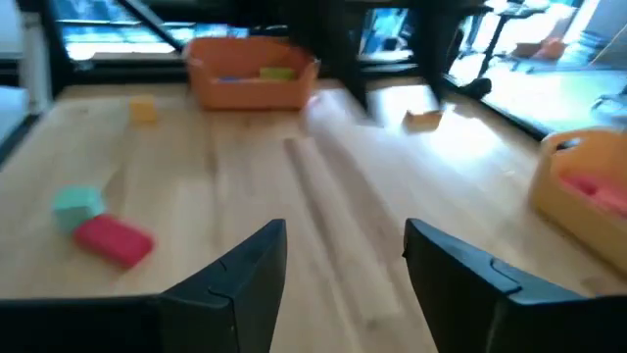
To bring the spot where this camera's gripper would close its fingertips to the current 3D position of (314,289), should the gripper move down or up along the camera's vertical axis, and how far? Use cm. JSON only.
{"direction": "down", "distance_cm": 7.6}

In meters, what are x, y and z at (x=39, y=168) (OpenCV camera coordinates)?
(-0.314, -0.010, 0.354)

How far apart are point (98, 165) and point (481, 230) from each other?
0.440 m

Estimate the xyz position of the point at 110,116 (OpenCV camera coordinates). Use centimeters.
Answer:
(-30.4, -8.8, 45.8)

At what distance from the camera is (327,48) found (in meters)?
0.173

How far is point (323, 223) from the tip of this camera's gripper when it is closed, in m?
0.222

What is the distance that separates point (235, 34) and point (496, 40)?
333.8cm

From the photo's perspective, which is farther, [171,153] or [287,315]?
[171,153]

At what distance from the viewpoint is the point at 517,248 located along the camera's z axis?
0.326 metres

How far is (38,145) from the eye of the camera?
0.386 meters

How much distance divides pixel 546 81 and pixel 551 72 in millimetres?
452

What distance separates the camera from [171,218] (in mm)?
314

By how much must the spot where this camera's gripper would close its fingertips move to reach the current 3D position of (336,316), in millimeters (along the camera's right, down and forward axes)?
(3, 91, 140)

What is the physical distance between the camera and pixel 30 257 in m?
0.264

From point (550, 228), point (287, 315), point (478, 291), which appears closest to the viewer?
point (478, 291)

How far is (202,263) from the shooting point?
27.6cm

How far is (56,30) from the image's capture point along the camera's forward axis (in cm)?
48.3

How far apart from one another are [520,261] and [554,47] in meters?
4.690

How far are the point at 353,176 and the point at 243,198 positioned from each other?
138 millimetres

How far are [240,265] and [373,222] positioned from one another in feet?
0.912

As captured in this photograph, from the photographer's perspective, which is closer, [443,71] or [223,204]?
[443,71]

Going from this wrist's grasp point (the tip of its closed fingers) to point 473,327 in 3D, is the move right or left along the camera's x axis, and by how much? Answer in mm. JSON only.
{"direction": "right", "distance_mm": 22}

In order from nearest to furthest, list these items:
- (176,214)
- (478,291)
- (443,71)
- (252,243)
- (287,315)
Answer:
(478,291), (252,243), (443,71), (287,315), (176,214)

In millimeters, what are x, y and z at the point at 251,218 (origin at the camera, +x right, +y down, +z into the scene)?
(-70, 42, 324)

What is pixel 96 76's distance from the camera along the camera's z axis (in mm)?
534

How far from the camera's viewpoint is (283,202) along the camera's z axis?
13.70 inches

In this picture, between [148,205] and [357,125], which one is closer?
[148,205]
